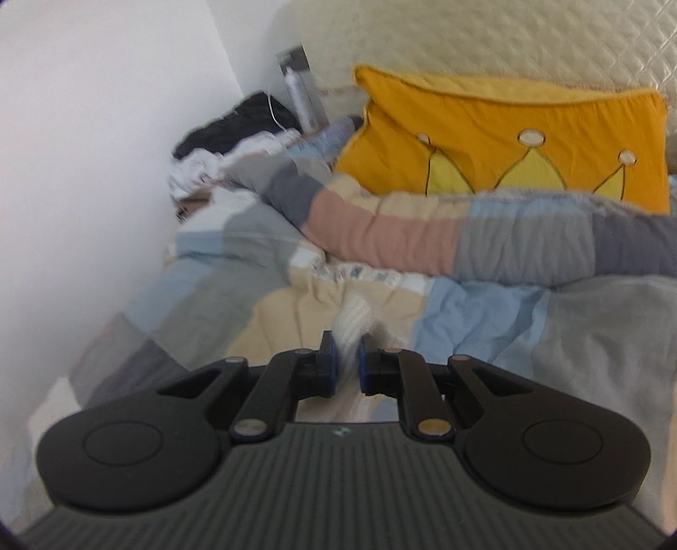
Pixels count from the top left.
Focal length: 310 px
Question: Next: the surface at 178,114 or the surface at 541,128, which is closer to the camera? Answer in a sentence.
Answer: Between the surface at 178,114 and the surface at 541,128, the one closer to the camera is the surface at 541,128.

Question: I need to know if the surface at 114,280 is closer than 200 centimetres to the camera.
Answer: Yep.

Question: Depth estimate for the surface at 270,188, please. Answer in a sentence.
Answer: The distance from the camera to the surface at 270,188 comes out to 52.5 centimetres.

